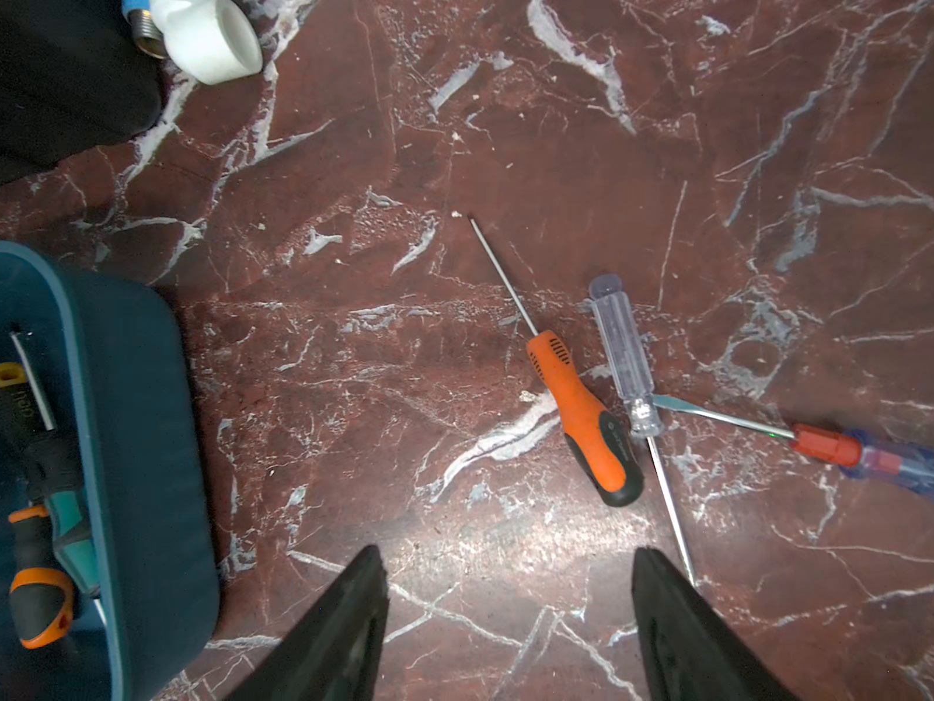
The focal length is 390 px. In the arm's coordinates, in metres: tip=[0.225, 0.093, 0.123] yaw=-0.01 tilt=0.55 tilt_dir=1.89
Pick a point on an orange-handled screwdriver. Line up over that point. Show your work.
Orange-handled screwdriver: at (586, 413)
Going straight down, the gripper lands at: (550, 461)
Offset right in the picture: about 0.019 m
Offset up in the picture: about 0.026 m
Picture right, in the arm's axes = (cos(yaw), sin(yaw)) = (cos(-0.01), sin(-0.01)) = (1.000, -0.010)
Picture up, in the arm's axes = (-sin(yaw), cos(yaw)) = (0.010, 1.000)
Move = offset right * picture right + offset up * picture up = 0.019 * (1.000, -0.010) + 0.026 * (0.010, 1.000) = (0.019, 0.026) m
Goal = tip + move = (0.225, 0.093) + (0.019, 0.026) = (0.244, 0.119) m
Length of the move = sqrt(0.019^2 + 0.026^2) = 0.032 m
Lined up before the move (within 0.02 m)? 0.032 >= 0.02, so no
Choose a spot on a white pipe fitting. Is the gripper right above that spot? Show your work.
White pipe fitting: at (213, 39)
Going straight down, the gripper lands at: (550, 461)
Offset right in the picture: about -0.177 m
Offset up in the picture: about 0.208 m
Picture right, in the arm's axes = (cos(yaw), sin(yaw)) = (cos(-0.01), sin(-0.01)) = (1.000, -0.010)
Picture up, in the arm's axes = (-sin(yaw), cos(yaw)) = (0.010, 1.000)
Move = offset right * picture right + offset up * picture up = -0.177 * (1.000, -0.010) + 0.208 * (0.010, 1.000) = (-0.175, 0.210) m
Goal = tip + move = (0.225, 0.093) + (-0.175, 0.210) = (0.050, 0.303) m
Length of the move = sqrt((-0.175)^2 + 0.210^2) = 0.273 m
Lined up (within 0.02 m)? 0.273 >= 0.02, so no
